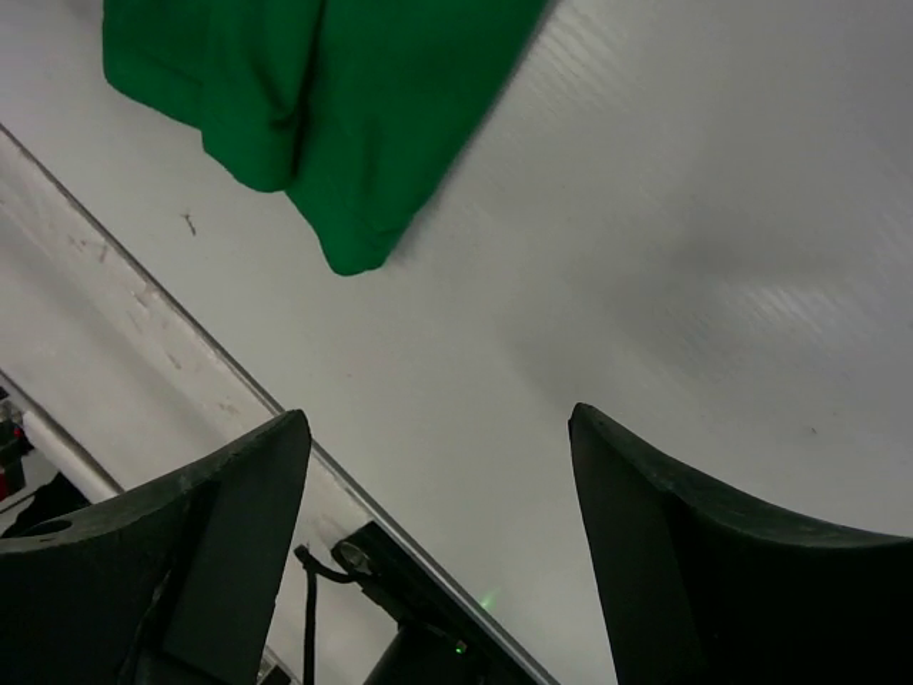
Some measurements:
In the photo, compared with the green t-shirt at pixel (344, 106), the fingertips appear lower.
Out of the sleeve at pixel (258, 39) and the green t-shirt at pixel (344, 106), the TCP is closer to the green t-shirt.
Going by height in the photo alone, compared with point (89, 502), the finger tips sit higher.
